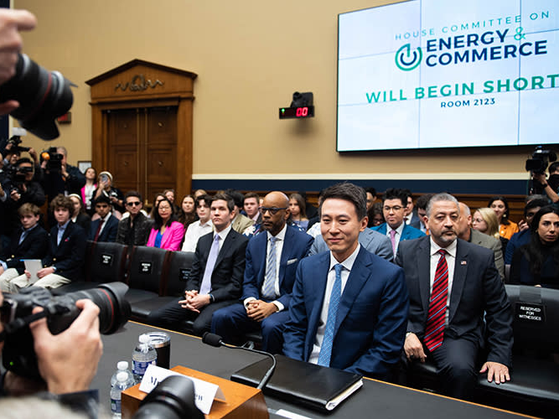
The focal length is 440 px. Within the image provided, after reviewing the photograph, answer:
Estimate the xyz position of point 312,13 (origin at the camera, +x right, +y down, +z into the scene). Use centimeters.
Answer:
(48, -288, 653)

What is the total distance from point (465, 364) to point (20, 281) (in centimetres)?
394

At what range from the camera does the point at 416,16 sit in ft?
19.1

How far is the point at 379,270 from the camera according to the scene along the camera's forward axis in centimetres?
212

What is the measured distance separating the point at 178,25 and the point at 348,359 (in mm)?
6920

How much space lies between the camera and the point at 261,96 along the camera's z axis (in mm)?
6920

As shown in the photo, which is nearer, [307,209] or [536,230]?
[536,230]

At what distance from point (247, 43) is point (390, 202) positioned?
4162 millimetres

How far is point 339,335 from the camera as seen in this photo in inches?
81.4

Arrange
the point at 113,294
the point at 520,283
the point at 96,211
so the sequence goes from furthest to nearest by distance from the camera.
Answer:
1. the point at 96,211
2. the point at 520,283
3. the point at 113,294

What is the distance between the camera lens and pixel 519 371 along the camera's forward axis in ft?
7.53

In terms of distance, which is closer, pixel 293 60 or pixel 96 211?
pixel 96 211

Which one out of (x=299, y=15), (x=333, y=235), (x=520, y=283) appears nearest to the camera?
(x=333, y=235)

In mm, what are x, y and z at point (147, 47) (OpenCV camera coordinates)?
(-2318, -2852, 7661)

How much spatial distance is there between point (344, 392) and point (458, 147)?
502 cm

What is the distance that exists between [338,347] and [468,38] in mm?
4901

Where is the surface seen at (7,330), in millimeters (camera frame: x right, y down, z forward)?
(-424, 188, 667)

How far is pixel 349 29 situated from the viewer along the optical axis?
6.24 metres

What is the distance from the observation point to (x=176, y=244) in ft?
15.5

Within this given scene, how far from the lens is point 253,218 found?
5241 mm

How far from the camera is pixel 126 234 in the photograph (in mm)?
4947

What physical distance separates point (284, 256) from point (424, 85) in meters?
3.66
